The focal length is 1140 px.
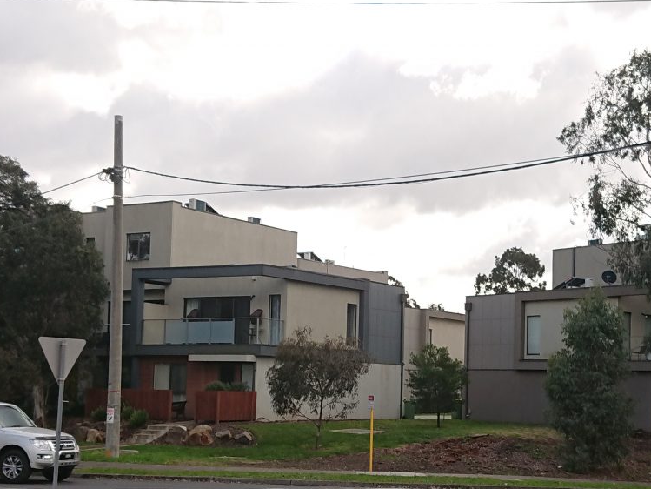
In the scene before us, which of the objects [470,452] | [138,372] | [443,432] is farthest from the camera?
[138,372]

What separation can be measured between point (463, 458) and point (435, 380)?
1244 centimetres

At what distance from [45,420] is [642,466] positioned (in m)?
23.0

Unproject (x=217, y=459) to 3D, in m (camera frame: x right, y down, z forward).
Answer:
(-3.24, 6.48, 34.13)

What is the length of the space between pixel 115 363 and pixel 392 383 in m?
22.3

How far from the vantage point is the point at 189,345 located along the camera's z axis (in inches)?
1865

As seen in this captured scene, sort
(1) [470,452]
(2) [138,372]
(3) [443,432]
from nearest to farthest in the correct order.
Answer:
(1) [470,452], (3) [443,432], (2) [138,372]

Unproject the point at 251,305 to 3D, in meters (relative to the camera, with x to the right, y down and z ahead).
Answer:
(-3.05, 2.56, 47.42)

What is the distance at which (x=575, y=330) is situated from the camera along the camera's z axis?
33639 millimetres

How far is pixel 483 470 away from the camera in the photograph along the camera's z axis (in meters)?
32.8

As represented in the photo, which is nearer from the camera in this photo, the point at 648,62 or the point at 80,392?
the point at 648,62

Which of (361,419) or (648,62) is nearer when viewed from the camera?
(648,62)

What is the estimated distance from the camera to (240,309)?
48.1 m

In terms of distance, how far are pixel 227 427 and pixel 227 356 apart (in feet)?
16.2

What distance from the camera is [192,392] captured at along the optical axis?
45.1m

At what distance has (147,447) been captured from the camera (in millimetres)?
37882

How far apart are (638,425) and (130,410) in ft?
67.7

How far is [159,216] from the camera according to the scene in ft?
170

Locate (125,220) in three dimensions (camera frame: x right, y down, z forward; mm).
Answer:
(-9352, -1079, 54217)

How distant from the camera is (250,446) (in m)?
38.1

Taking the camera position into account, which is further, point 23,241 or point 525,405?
point 525,405

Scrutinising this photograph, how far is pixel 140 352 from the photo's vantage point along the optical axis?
162 ft

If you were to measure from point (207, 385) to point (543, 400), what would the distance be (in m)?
15.5
